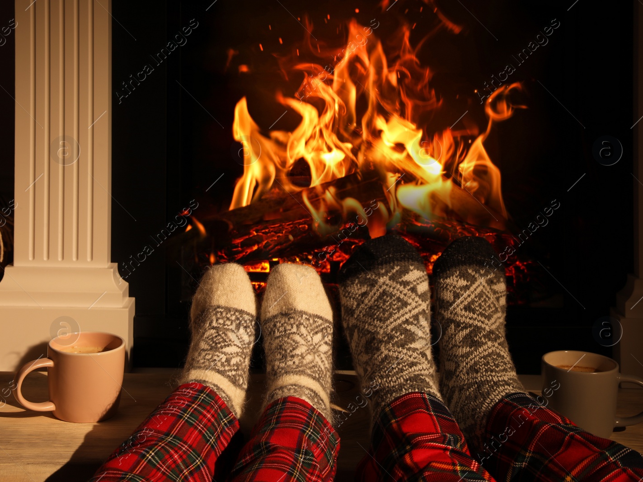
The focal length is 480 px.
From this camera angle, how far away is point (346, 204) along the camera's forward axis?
1097 mm

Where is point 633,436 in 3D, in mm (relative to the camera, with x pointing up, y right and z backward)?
(-326, 521, -793)

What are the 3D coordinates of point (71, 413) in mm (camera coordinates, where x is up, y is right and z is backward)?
(-284, -412, -811)

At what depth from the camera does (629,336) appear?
956 mm

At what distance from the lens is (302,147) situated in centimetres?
111

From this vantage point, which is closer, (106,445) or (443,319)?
(106,445)

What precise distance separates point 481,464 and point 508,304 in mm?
462

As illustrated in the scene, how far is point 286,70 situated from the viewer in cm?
109

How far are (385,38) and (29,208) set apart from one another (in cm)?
84

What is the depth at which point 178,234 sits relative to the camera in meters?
1.09

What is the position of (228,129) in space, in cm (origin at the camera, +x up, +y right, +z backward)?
(25, -21, -110)

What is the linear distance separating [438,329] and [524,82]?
1.89ft

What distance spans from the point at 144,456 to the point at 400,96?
2.83 feet

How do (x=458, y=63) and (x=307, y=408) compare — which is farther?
(x=458, y=63)

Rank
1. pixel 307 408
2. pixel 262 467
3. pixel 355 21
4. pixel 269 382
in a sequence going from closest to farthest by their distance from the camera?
pixel 262 467 < pixel 307 408 < pixel 269 382 < pixel 355 21

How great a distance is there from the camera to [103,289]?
102 cm

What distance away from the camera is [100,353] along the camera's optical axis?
2.56 feet

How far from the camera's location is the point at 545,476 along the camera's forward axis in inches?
22.2

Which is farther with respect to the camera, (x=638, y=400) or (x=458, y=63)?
(x=458, y=63)

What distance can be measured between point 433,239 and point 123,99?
0.74 metres

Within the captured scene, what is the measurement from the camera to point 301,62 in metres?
1.09

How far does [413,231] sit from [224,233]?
43 centimetres

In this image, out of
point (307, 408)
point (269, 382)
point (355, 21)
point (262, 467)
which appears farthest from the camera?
point (355, 21)
